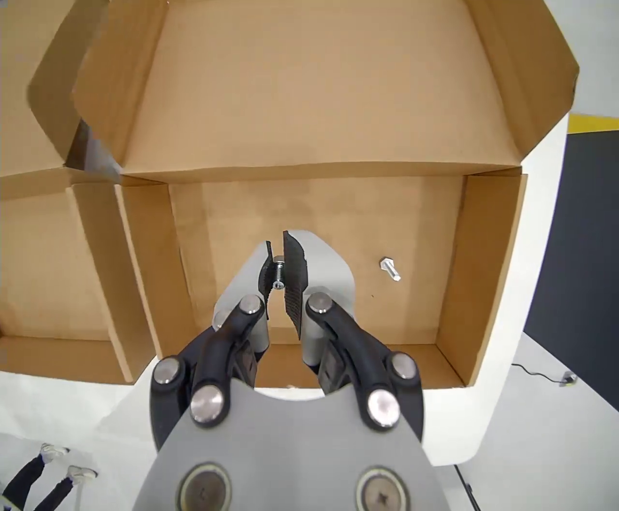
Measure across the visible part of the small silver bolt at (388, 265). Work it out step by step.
True size ≈ 2.7 cm
Endpoints: (381, 259), (400, 276)
Size in the image = sqrt((400 - 381)^2 + (276 - 259)^2) = 25 px
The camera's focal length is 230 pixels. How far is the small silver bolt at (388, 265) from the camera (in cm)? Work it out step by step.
Depth = focal length * true size / size in the image = 230 * 2.7 / 25 = 24.8 cm
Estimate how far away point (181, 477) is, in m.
0.046
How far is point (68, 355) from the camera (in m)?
0.284
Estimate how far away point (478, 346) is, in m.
0.207
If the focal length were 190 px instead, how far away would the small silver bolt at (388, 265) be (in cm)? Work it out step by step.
Depth = focal length * true size / size in the image = 190 * 2.7 / 25 = 20.5 cm
